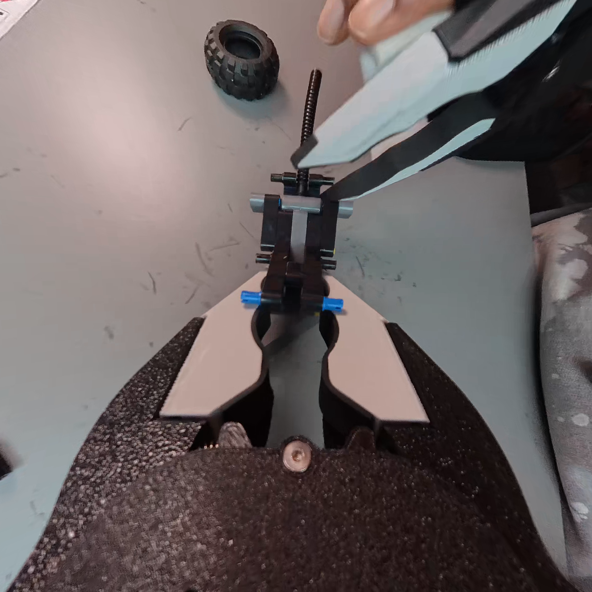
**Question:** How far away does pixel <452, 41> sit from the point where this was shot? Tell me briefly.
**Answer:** Relative to the camera, pixel <452, 41> sits at a depth of 0.081 metres.

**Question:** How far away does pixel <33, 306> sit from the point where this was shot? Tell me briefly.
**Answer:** Relative to the camera, pixel <33, 306> sits at a depth of 0.135 metres.

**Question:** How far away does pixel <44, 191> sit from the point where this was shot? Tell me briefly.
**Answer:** Relative to the camera, pixel <44, 191> sits at a depth of 0.151 metres.

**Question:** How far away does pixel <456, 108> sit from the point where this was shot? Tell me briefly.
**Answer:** Relative to the camera, pixel <456, 108> sits at a depth of 0.128 metres.

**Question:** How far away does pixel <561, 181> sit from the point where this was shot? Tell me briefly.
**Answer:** Relative to the camera, pixel <561, 181> sits at a depth of 1.157 metres.

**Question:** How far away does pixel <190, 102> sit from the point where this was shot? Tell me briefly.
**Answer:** Relative to the camera, pixel <190, 102> sits at a depth of 0.190 metres.

